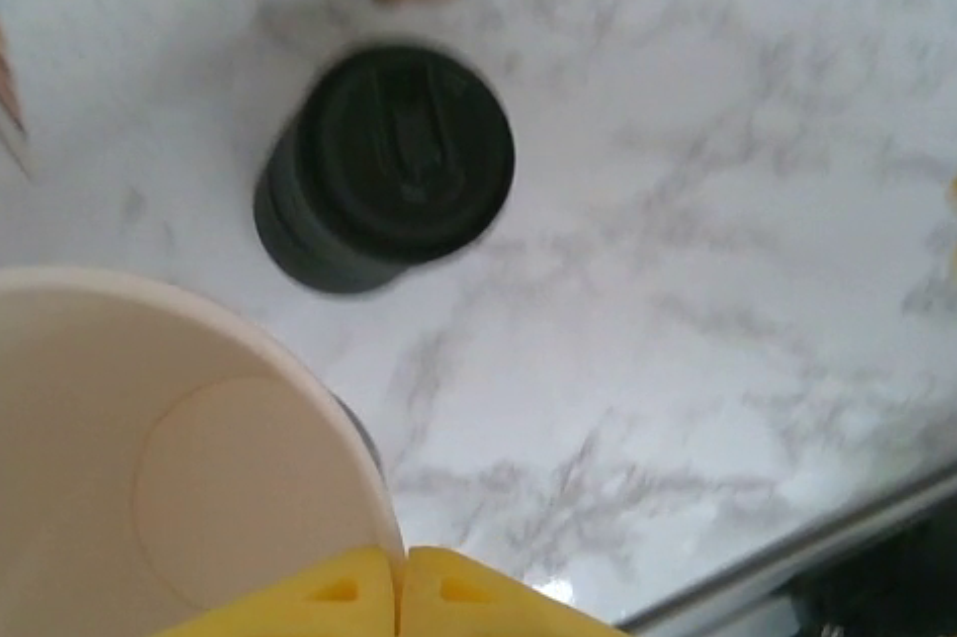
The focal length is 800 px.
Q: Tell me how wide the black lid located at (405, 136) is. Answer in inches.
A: ~3.3 in
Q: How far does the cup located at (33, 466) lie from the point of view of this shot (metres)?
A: ~0.143 m
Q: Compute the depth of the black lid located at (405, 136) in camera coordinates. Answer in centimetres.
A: ~29.5 cm
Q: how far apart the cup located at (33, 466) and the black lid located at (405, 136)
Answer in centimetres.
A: ~19.5 cm
